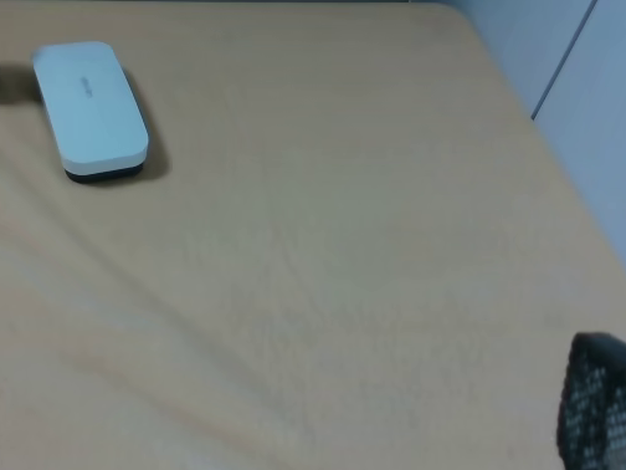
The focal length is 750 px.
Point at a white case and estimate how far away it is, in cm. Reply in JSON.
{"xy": [87, 96], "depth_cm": 53.6}
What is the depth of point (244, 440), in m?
0.405
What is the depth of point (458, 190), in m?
0.556
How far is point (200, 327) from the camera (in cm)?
44.9
